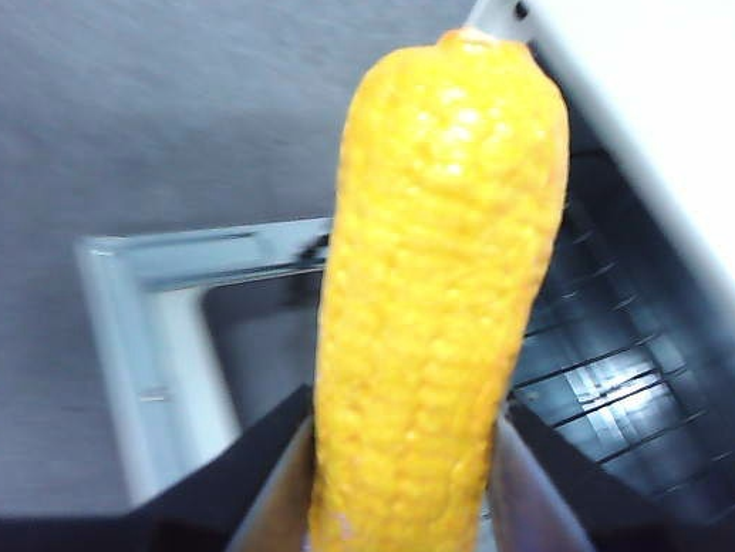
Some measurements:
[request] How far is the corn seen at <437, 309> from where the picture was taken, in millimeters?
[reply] roughly 96 millimeters
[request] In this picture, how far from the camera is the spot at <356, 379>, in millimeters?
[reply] roughly 103 millimeters
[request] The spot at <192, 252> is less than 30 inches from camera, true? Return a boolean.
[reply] true
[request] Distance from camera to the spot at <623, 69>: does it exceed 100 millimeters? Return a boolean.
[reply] true
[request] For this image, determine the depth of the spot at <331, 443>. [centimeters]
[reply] roughly 10.9 centimeters
